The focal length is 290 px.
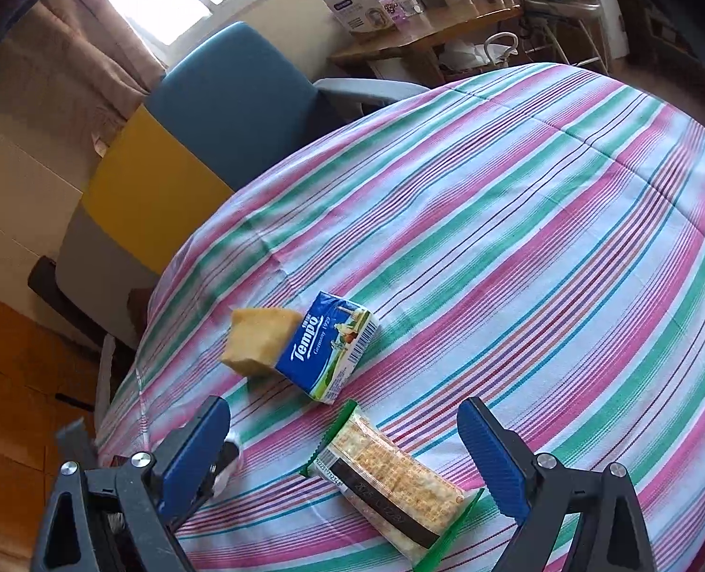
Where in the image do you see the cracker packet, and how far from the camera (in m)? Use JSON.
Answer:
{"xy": [392, 486], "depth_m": 0.129}

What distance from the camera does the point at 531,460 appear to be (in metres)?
0.062

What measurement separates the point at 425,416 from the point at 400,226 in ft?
0.535

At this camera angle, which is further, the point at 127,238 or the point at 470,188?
the point at 127,238

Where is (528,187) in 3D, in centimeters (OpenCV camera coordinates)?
(15.0, -8.7, 20.5)

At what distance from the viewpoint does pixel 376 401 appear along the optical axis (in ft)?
0.621

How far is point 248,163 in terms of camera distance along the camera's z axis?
0.733 meters

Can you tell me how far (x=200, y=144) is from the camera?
2.169 feet

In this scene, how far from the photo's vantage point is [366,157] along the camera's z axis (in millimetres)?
332

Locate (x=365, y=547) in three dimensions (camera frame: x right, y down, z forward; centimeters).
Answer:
(1.1, 16.8, 13.2)

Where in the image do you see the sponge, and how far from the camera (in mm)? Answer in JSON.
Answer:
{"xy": [258, 340], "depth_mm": 235}

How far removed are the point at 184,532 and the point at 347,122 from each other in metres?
0.962

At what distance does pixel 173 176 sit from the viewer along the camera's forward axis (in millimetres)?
677

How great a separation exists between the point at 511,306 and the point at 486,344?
0.031 m

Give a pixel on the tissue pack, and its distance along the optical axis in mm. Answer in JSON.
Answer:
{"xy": [329, 347], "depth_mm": 200}

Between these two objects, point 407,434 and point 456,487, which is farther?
point 407,434

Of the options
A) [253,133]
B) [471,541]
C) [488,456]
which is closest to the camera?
[488,456]

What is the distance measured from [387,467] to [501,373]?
0.088 meters

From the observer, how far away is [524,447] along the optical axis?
0.069 m

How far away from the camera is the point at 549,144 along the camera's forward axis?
0.213 metres
